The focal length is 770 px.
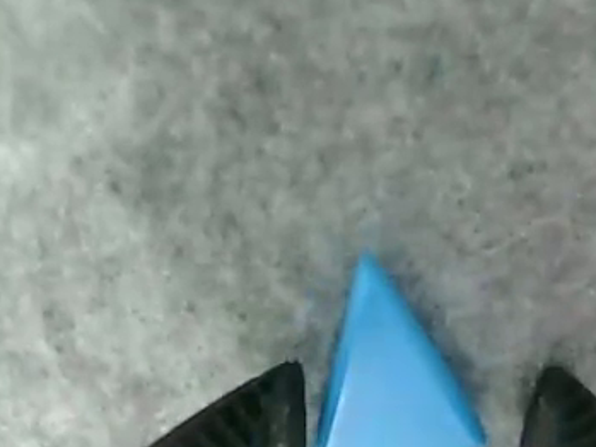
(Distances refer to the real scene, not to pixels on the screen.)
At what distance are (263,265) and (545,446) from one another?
49mm

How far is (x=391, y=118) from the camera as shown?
108 millimetres

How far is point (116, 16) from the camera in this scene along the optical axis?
0.357ft

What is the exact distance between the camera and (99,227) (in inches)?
4.76

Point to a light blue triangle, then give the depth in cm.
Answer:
(390,401), 11.3 cm

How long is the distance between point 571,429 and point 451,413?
17 mm

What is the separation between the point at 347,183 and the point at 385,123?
1.0 cm

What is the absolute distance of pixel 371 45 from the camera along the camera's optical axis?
105 mm

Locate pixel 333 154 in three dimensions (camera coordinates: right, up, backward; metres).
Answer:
(0.005, 0.010, -0.111)

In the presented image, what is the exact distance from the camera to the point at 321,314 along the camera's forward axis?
0.12m

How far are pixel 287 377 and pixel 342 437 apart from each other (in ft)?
0.04

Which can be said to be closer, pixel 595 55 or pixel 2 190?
pixel 595 55

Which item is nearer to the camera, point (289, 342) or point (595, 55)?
point (595, 55)

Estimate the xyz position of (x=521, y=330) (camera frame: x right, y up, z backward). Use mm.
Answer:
(34, -16, -116)

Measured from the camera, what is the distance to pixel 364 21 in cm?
10.4

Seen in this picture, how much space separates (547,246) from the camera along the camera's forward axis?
0.11m

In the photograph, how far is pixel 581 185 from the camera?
107 millimetres
